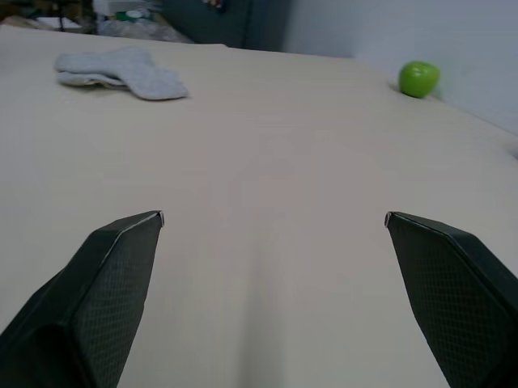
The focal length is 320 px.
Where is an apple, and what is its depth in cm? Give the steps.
Location: (418, 78)
Edge pixels: (399, 75), (437, 83)
Apparent size = √((437 − 399)² + (83 − 75)²) = 39 px
Physical size ≈ 7.7 cm
Depth = focal length × physical size / apparent size = 320 × 7.7 / 39 = 63.2 cm
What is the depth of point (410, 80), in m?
0.634
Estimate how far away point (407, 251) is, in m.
0.090
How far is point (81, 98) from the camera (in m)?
0.370
